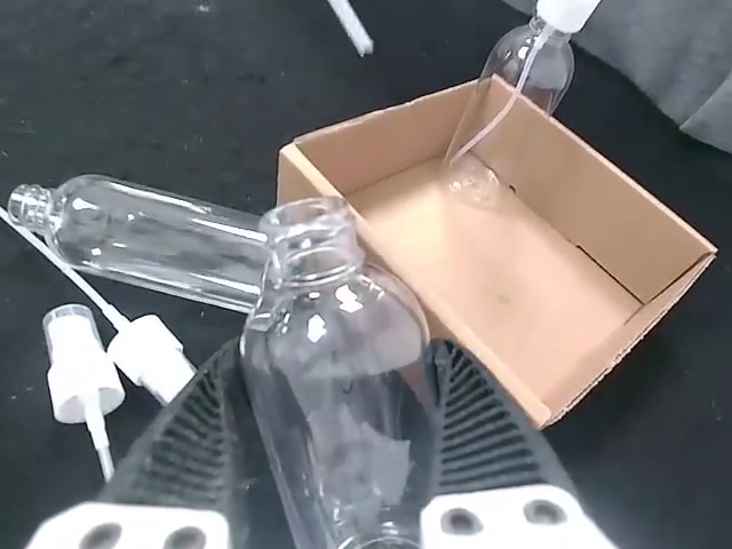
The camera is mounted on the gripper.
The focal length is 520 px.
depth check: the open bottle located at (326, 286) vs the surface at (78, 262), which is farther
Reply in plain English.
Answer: I think the surface at (78, 262).
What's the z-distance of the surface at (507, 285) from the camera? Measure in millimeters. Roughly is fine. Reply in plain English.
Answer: I'd say 281 mm.
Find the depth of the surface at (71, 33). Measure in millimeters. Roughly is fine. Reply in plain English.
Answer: 340 mm, roughly.
